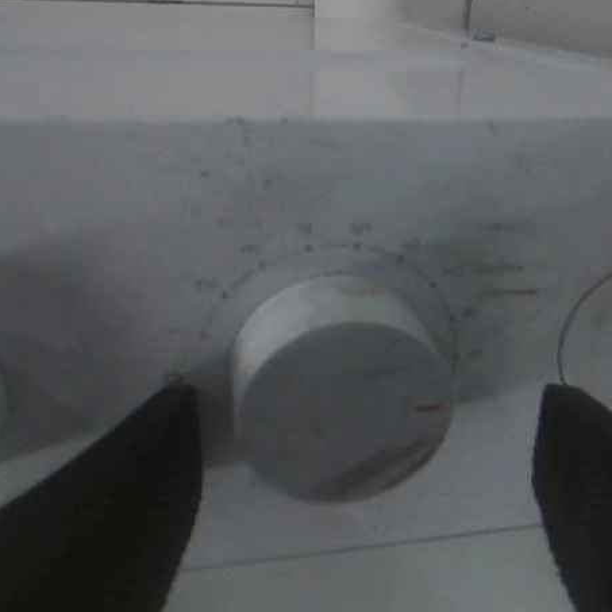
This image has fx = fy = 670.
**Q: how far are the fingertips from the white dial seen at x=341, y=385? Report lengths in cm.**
1.7

